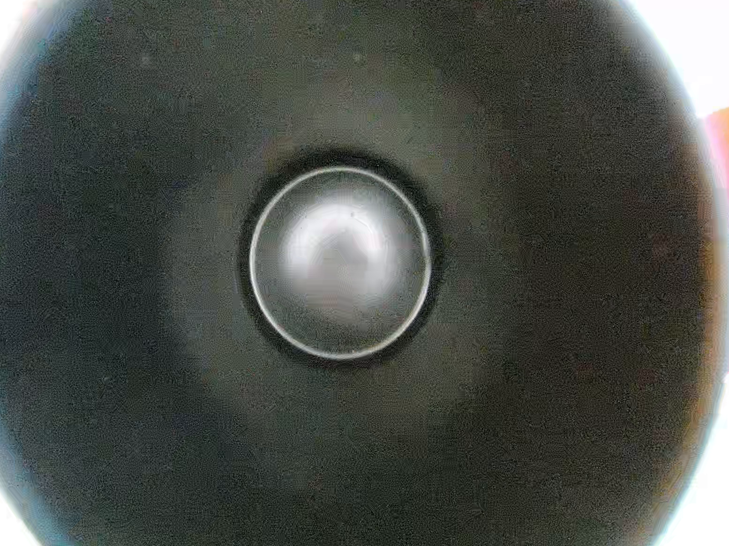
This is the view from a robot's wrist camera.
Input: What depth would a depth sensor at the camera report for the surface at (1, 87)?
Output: 5.1 centimeters
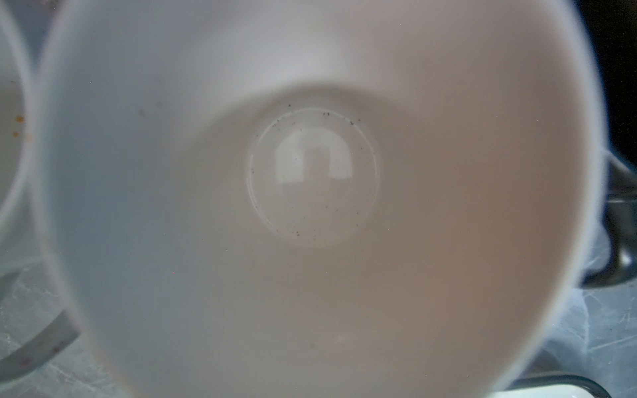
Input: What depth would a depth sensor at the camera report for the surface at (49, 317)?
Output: 15.4 centimeters
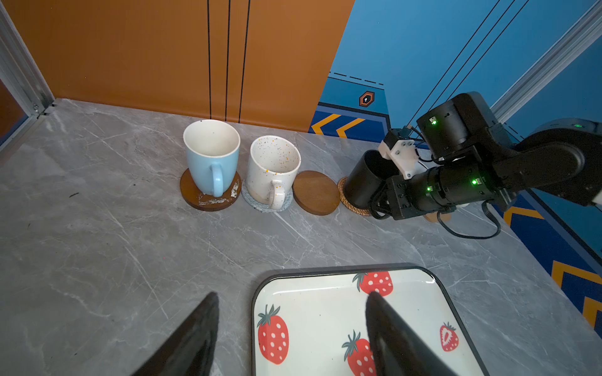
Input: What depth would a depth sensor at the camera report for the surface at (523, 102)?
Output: 63.4 centimeters
